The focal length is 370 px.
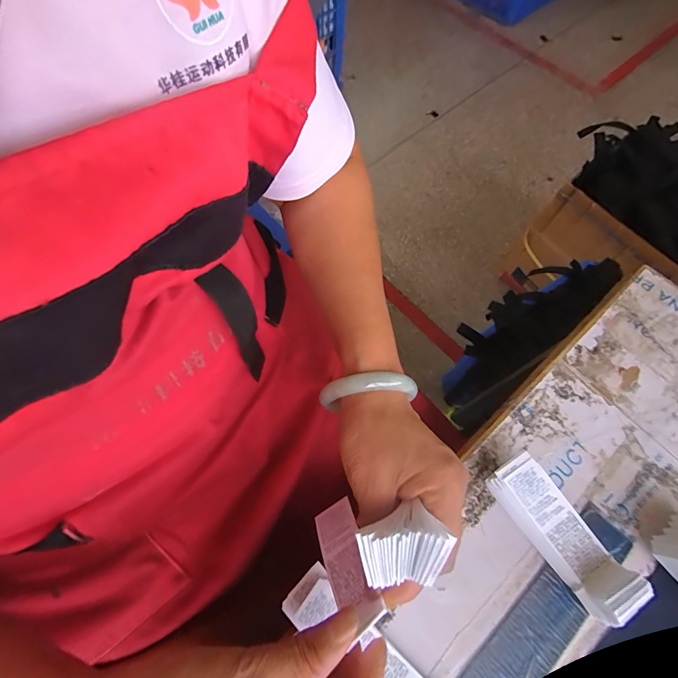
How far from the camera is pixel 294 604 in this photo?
0.872 feet

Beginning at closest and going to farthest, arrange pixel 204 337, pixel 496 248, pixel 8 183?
1. pixel 8 183
2. pixel 204 337
3. pixel 496 248

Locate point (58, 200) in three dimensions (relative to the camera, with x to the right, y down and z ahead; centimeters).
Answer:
(-10.6, -5.2, 13.8)

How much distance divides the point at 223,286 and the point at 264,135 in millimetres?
97

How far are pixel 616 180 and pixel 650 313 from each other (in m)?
0.711

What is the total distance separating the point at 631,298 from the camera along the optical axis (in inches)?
14.62

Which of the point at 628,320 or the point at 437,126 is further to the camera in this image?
the point at 437,126

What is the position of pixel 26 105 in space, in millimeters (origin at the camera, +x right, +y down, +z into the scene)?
(-118, -88, 137)

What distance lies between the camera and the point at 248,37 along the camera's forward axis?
0.608ft

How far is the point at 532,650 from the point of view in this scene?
0.852ft

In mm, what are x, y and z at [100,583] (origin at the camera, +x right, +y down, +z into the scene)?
(-180, 185, 280)

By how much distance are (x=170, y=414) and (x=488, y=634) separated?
0.876 feet

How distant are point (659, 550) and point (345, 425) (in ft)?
0.827

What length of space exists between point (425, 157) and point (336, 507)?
58.46 inches

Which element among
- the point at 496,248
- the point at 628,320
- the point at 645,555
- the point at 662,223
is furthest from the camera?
the point at 496,248

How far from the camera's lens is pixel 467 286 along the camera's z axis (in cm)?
121.3

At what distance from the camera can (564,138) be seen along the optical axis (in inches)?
56.80

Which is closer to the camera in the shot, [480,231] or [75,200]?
[75,200]

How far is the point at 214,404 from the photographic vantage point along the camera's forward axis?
27.4cm

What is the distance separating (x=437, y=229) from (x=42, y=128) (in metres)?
1.307

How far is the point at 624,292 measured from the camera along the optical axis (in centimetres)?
37.5

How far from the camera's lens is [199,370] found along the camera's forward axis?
25.4cm

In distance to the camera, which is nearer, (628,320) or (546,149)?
(628,320)
